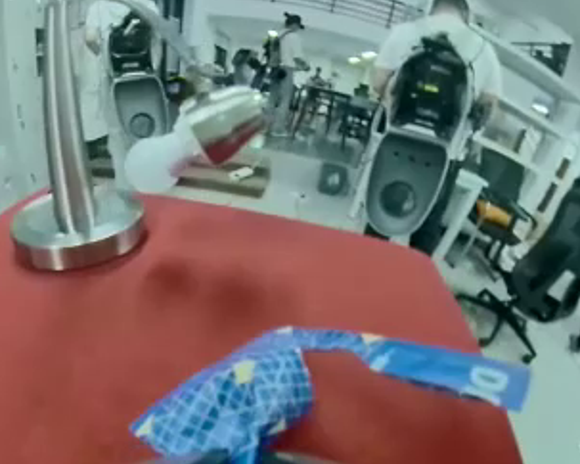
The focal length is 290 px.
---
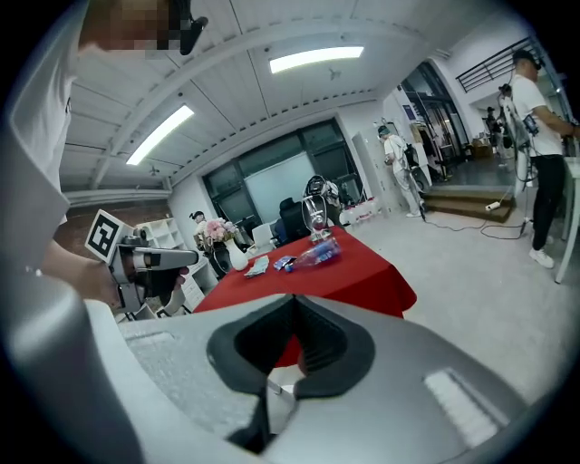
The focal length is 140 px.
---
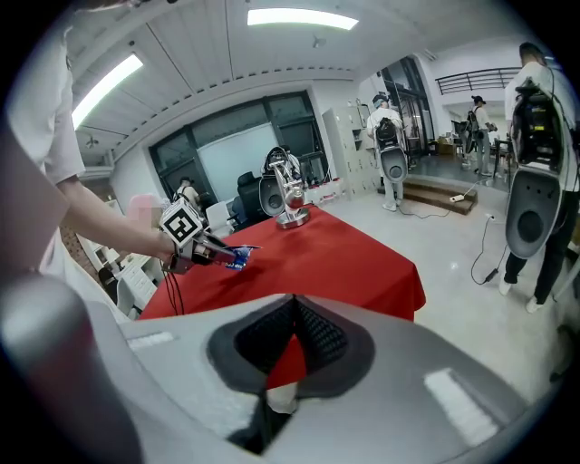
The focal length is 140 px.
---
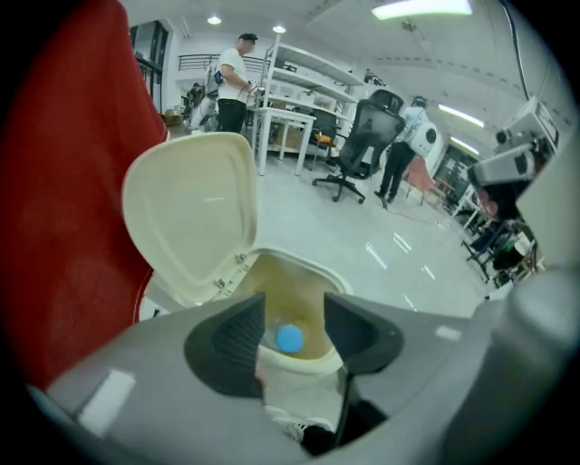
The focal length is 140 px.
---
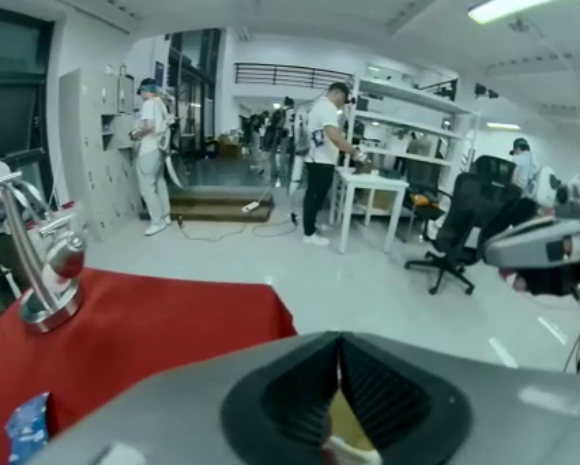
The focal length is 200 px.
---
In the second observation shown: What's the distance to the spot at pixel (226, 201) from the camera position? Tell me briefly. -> 3.204 m, roughly.
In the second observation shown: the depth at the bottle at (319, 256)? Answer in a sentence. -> I'd say 0.491 m.
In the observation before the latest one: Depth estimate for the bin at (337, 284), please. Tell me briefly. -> Maybe 0.279 m.
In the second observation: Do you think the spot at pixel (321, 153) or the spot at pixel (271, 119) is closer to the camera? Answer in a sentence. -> I'd say the spot at pixel (271, 119).
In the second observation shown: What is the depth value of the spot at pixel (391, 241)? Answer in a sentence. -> It's 1.711 m away.
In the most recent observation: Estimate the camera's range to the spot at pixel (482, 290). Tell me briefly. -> 1.346 m, roughly.
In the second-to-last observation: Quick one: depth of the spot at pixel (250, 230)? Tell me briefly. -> 0.272 m from the camera.
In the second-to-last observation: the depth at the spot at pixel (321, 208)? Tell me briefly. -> Depth: 1.296 m.
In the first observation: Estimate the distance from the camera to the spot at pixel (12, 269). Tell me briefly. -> Roughly 0.202 m.
